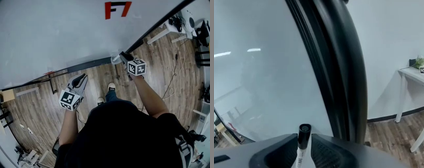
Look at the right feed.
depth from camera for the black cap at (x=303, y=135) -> 9.2 centimetres.
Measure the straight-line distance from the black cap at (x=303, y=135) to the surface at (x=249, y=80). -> 12.1 centimetres.
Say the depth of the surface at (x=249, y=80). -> 9.8 centimetres.
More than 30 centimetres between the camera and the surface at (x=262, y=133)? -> No.
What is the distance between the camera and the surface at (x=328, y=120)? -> 9.4 centimetres.
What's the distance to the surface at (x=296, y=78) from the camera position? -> 8.3 centimetres.
